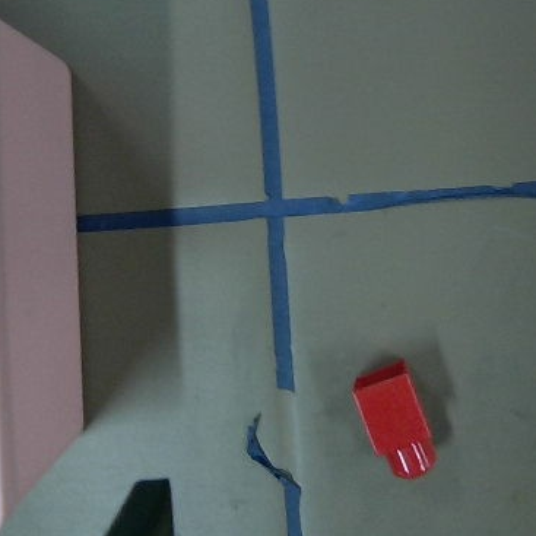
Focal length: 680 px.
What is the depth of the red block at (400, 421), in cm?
35.8
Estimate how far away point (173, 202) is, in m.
0.382
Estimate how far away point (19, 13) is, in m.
0.380
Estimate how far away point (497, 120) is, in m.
0.364
